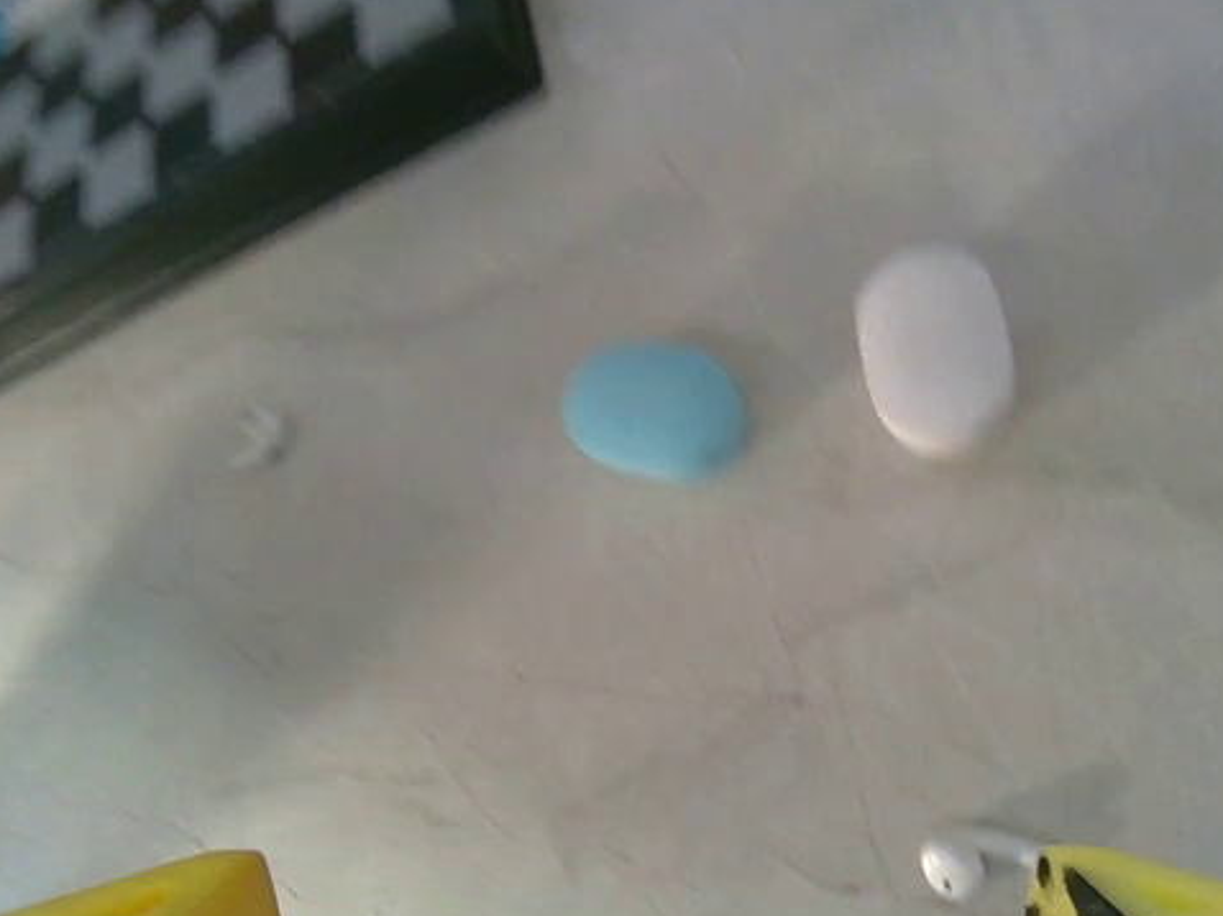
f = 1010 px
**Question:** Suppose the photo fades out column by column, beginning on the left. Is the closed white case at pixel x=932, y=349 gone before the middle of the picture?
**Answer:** no

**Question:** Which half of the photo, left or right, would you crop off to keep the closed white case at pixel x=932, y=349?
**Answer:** left

